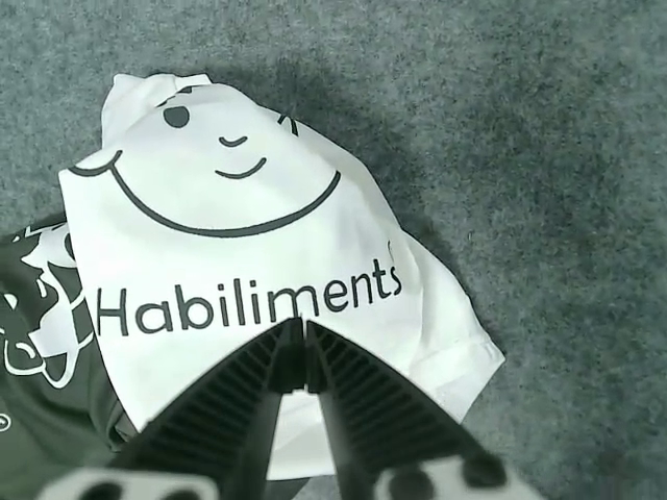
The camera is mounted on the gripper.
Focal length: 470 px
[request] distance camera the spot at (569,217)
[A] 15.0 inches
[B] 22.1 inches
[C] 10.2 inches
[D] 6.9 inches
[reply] C
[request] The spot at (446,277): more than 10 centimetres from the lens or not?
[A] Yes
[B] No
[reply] A
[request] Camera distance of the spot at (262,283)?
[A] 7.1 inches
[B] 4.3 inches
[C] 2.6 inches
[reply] A
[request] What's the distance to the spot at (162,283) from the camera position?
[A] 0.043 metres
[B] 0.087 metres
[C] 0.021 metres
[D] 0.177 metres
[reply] D
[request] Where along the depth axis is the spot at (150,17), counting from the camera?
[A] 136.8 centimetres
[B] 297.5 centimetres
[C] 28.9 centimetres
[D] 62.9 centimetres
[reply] C
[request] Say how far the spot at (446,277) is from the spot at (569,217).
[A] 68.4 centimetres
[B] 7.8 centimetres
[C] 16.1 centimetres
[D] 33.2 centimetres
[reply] B
